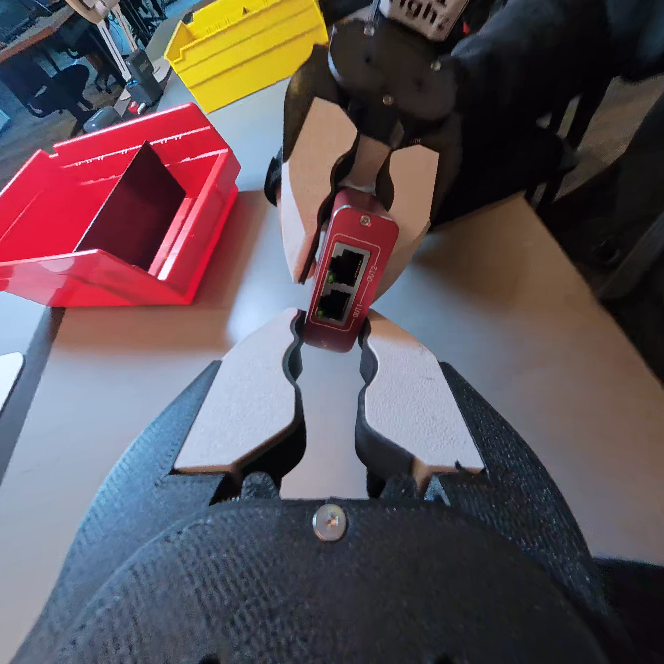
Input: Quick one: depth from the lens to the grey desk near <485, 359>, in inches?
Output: ~7.9 in
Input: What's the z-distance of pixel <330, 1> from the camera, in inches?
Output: ~23.6 in
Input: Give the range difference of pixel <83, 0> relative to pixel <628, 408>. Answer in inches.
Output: ~18.9 in
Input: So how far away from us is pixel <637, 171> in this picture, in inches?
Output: ~7.3 in
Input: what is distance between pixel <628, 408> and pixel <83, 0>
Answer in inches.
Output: ~47.5 in
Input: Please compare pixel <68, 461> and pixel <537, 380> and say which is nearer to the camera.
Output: Pixel <537, 380>
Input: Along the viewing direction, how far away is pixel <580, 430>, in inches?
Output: ~6.6 in
